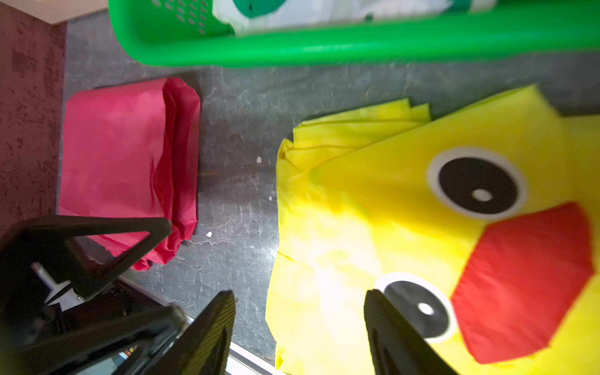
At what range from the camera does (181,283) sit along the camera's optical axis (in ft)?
0.976

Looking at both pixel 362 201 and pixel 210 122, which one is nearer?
pixel 362 201

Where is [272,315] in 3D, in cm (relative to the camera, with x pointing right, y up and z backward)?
(-2.5, -13.1, -22.7)

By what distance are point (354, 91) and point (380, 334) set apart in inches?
7.49

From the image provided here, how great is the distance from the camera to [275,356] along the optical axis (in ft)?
0.753

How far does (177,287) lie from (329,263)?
0.238 m

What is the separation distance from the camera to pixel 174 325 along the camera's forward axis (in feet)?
0.335

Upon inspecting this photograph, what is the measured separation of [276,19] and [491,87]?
0.180 meters

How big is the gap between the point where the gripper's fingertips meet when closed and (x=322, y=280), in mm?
111

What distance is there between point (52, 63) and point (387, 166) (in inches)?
26.41

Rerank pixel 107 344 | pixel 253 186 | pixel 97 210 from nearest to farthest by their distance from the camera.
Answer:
1. pixel 107 344
2. pixel 253 186
3. pixel 97 210

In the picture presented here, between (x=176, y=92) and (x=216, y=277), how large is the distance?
22.5 cm

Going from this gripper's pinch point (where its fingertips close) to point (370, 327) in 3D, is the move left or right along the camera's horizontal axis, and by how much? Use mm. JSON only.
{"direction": "right", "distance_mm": 30}

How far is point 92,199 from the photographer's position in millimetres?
290

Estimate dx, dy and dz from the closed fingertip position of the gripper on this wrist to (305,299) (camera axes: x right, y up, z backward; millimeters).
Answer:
(9, -55, -112)

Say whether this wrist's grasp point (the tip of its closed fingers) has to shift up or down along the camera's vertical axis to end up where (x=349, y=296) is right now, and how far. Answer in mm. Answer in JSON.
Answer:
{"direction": "down", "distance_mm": 42}

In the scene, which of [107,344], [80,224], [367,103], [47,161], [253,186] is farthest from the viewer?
[47,161]

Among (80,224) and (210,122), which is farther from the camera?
(210,122)

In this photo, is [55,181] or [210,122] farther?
[55,181]

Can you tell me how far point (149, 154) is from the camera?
252 mm

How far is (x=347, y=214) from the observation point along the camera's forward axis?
7.34 inches

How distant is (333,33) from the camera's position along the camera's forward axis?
0.373 ft

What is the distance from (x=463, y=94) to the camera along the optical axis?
0.570ft

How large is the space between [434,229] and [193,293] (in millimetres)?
298

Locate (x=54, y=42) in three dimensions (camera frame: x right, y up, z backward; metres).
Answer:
(-0.496, 0.274, -0.430)

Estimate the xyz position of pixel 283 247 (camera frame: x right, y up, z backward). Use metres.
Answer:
(-0.013, -0.060, -0.219)

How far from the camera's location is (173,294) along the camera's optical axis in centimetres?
30.4
